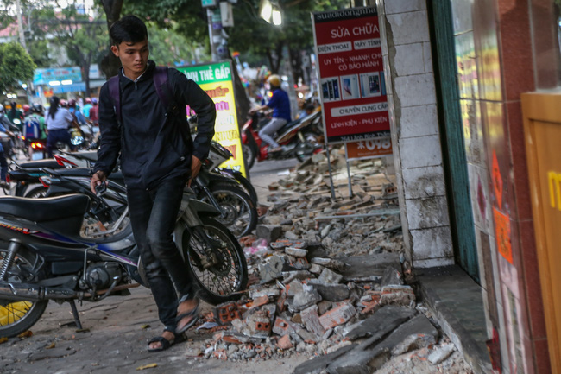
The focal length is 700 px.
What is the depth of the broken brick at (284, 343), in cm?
445.3
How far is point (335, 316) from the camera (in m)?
4.57
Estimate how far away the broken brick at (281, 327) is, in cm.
465.6
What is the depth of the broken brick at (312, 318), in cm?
459.4
